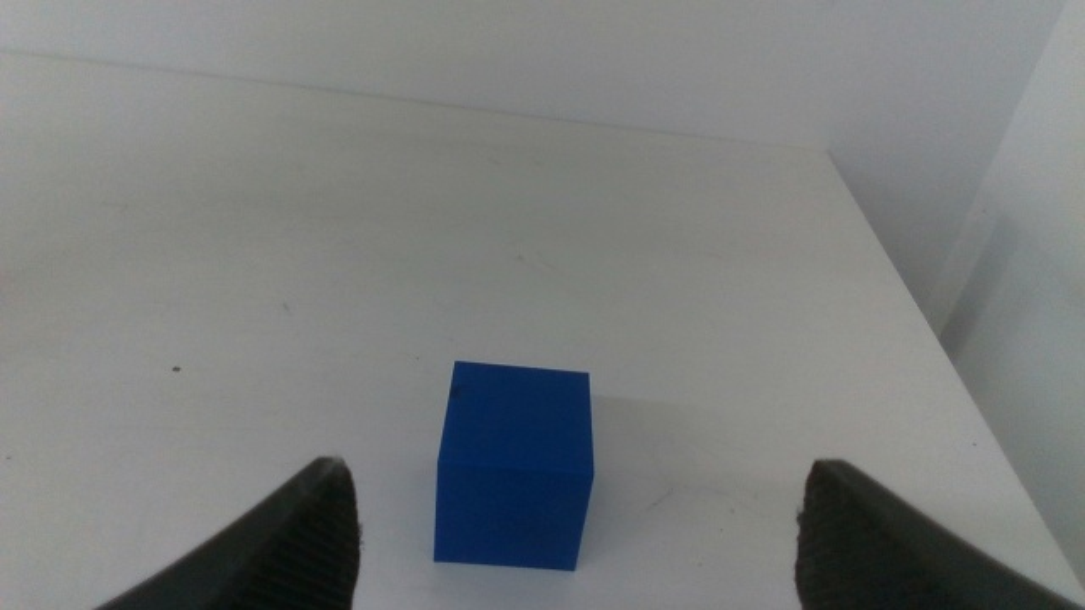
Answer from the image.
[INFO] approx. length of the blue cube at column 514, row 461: 7 centimeters.
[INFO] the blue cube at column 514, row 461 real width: 5 centimeters.
